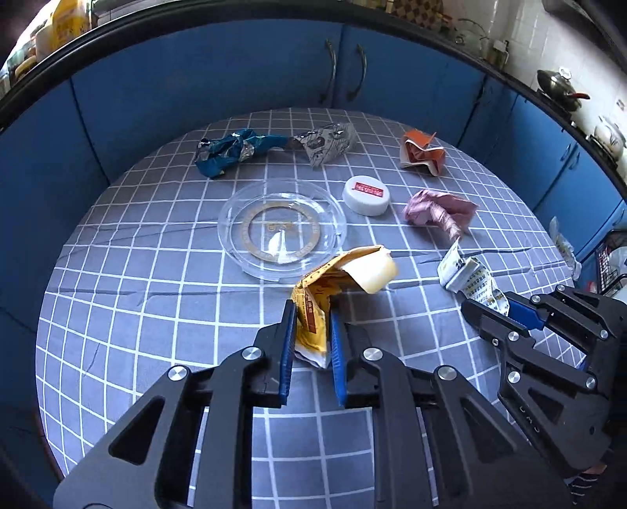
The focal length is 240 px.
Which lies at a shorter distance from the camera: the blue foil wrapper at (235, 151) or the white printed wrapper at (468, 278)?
The white printed wrapper.
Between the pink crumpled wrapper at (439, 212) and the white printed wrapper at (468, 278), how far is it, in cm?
Approximately 5.3cm.
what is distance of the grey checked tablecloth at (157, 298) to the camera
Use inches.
Approximately 5.2in.
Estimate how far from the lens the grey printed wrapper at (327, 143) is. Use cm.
Approximately 21.8cm.
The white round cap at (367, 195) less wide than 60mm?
Yes.
